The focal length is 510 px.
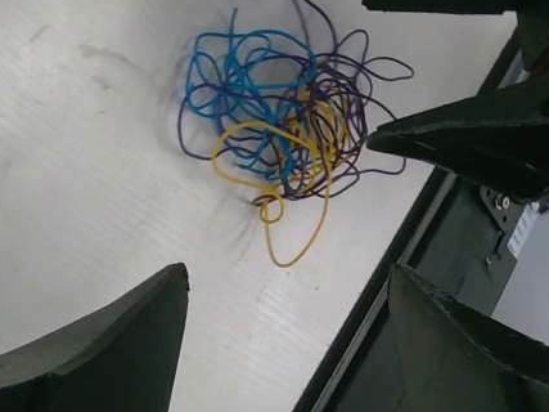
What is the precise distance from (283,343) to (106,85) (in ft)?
0.639

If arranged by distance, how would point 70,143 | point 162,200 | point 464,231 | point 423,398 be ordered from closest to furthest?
point 423,398, point 70,143, point 162,200, point 464,231

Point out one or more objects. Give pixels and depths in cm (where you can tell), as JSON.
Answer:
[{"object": "black rail", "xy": [349, 331], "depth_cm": 37.5}, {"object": "cables", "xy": [283, 126]}]

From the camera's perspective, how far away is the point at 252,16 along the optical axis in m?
0.292

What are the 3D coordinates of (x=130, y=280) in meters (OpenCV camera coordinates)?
(-0.076, 0.039, 0.268)

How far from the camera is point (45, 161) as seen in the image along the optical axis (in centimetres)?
23.8

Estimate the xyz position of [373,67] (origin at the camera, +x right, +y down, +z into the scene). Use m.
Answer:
(0.069, -0.097, 0.353)

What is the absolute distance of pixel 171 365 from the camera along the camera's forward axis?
131 millimetres

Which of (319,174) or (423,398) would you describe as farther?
(319,174)

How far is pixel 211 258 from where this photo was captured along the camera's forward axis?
0.296 metres

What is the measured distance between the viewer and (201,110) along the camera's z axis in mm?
281

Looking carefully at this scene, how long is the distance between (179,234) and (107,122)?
2.78 inches

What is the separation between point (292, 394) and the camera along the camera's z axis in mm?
347

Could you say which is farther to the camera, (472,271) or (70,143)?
(472,271)

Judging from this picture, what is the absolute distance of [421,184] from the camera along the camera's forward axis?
40.0 cm

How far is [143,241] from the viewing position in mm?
270

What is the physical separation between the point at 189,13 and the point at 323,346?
0.235 meters

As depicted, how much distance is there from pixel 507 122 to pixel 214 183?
16.2 cm
